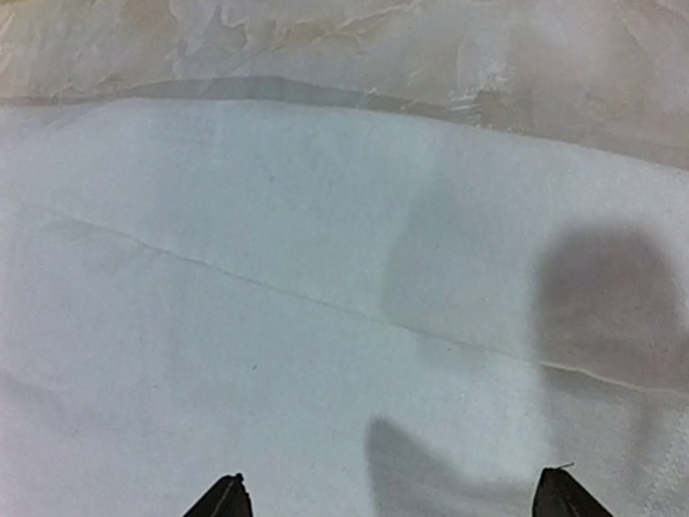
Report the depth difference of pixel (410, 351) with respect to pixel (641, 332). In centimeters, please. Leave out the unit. 2.8
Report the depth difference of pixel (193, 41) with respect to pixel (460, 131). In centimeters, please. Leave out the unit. 3.6
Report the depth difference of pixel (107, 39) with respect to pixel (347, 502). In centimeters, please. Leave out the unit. 3.9
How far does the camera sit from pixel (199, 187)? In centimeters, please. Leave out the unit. 18.2
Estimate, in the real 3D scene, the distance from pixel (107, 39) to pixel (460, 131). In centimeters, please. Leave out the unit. 16.5
